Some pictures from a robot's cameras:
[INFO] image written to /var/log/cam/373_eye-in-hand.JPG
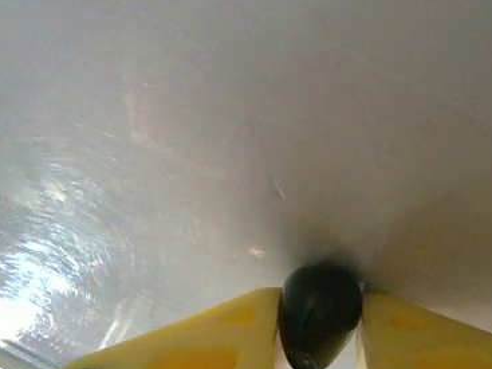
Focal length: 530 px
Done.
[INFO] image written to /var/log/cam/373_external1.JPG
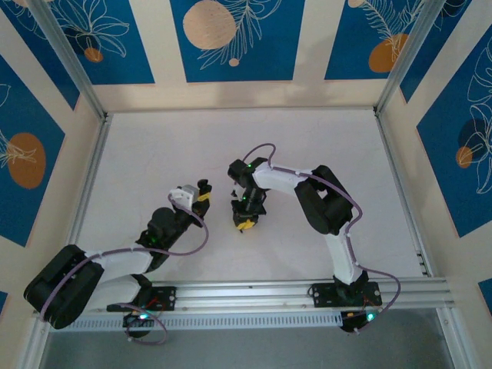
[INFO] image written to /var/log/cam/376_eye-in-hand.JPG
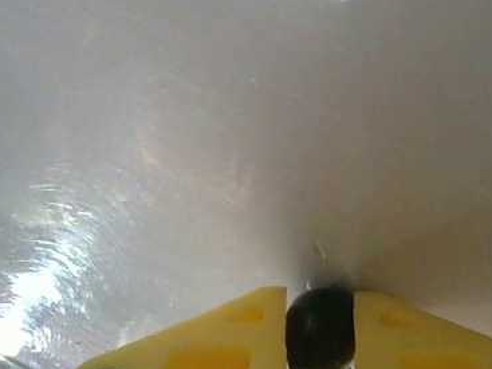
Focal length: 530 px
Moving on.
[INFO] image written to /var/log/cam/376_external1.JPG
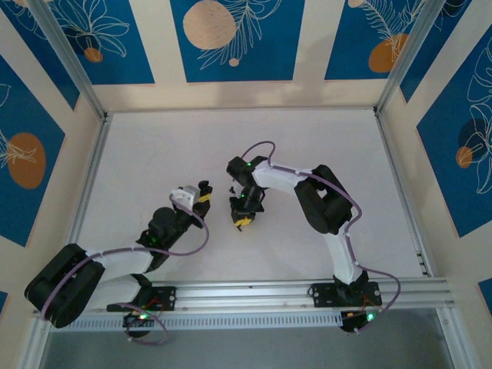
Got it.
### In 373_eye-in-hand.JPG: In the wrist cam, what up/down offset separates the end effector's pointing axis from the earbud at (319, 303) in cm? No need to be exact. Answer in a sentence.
In the tool frame, the up-or-down offset from the tool line to the earbud at (319, 303) is 1 centimeter up.

